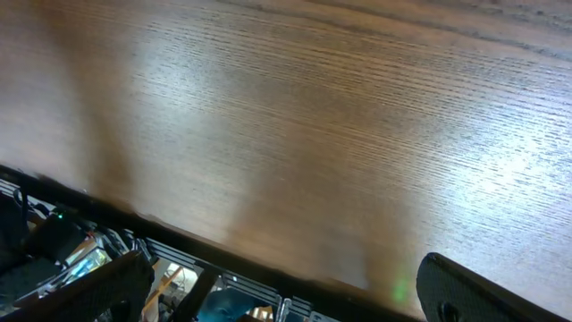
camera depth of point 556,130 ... 14.6 cm
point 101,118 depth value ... 28.6 cm
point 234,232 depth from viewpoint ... 34.6 cm
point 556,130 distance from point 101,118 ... 35.0 cm
